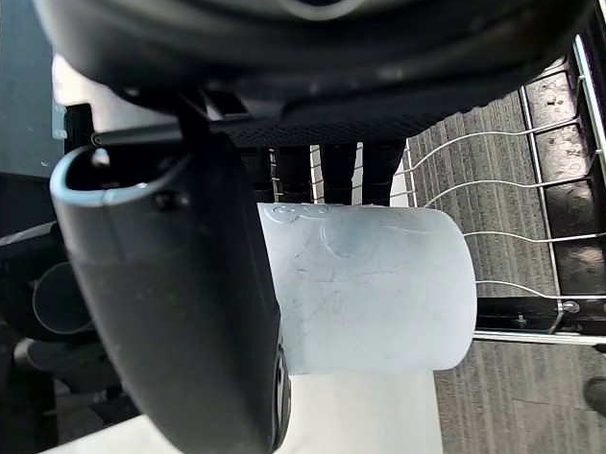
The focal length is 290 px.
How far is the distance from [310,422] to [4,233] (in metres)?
0.38

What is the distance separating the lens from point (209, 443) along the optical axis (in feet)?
0.23

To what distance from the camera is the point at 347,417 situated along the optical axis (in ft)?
1.43

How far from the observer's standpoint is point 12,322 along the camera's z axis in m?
0.18

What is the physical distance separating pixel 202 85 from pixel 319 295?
0.07 m

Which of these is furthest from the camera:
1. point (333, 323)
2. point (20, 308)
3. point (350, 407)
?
point (350, 407)

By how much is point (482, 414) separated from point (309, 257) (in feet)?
2.50

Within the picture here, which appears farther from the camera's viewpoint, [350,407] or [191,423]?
[350,407]

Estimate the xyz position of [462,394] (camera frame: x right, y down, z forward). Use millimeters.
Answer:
(364, 382, 645)

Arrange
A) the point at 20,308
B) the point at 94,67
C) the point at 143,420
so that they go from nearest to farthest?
the point at 94,67 → the point at 20,308 → the point at 143,420

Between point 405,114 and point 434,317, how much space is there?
73mm

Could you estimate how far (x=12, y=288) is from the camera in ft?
0.60

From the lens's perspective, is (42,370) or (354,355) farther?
(42,370)

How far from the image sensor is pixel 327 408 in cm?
41.2

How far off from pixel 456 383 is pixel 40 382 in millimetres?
750

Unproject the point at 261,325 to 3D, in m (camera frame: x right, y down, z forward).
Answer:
(-0.010, 0.023, 0.068)

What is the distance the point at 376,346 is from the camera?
102 mm

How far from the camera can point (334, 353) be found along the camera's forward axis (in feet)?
0.33

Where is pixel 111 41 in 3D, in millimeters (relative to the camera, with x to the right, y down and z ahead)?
(-27, -26, 42)

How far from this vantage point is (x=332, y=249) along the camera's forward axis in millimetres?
103

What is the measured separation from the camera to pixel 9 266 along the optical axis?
18.5 cm

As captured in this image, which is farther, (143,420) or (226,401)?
(143,420)

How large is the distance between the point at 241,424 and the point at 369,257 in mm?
64
